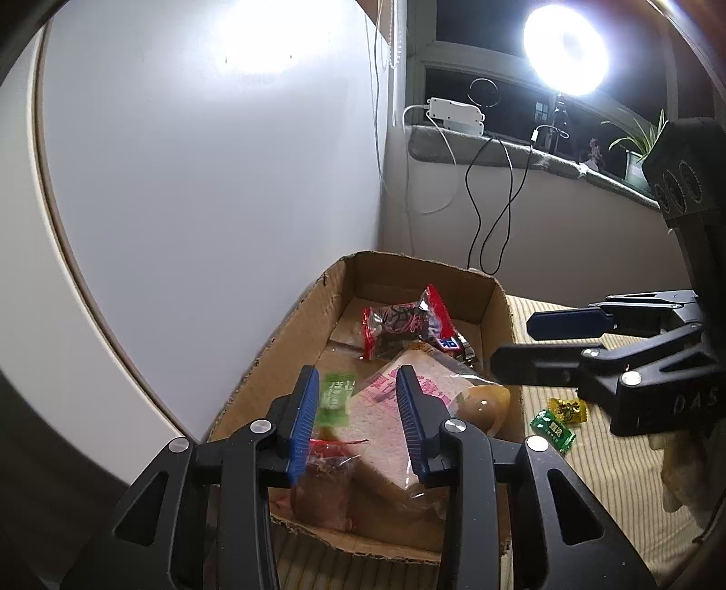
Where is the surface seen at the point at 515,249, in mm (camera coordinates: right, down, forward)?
(382, -126, 596)

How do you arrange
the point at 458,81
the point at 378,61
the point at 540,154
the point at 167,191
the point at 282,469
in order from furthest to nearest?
1. the point at 458,81
2. the point at 540,154
3. the point at 378,61
4. the point at 167,191
5. the point at 282,469

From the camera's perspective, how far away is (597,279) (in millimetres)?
559

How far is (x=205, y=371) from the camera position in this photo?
0.425ft

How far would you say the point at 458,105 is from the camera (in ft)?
1.645

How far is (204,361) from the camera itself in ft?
0.422

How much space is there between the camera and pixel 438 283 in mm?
291

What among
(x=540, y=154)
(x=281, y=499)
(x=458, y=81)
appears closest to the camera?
(x=281, y=499)

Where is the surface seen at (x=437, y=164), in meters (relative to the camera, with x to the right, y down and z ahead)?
(0.173, -0.299, 0.544)

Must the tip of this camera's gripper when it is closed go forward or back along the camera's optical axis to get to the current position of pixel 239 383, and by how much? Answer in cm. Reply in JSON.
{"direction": "forward", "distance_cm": 3.2}

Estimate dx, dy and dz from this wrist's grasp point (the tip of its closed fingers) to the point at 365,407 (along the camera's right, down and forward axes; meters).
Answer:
(0.005, 0.036, 0.047)

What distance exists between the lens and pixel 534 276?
0.616 metres

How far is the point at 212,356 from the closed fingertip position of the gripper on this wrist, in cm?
7.9

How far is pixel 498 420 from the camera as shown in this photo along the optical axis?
0.153 metres

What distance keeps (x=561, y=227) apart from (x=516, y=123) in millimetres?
961

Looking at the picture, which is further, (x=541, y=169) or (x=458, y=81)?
(x=458, y=81)

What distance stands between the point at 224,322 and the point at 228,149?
0.094 m

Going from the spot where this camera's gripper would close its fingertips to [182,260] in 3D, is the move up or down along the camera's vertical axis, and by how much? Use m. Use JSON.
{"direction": "up", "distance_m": 0.053}

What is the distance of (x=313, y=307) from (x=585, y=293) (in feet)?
2.496

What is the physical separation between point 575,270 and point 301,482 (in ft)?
2.520

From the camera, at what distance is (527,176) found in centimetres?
49.3

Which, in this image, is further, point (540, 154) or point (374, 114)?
point (540, 154)

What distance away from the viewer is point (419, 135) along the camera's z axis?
1.694ft

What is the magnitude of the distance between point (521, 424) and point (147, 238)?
0.692 feet

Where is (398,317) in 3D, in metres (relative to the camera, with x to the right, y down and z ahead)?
(0.036, 0.014, 0.252)

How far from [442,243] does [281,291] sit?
53.4 cm

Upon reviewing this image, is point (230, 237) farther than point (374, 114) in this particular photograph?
No
